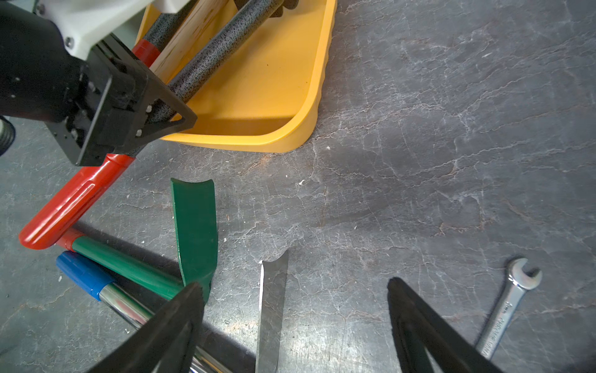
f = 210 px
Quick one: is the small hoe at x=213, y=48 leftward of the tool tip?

Yes.

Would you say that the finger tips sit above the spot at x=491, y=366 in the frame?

Yes.

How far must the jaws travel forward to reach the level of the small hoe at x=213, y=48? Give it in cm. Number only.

17.9

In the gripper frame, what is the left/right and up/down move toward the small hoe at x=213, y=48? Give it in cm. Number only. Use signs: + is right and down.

[-8.2, -10.5]

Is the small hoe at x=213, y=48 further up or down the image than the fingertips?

Up.

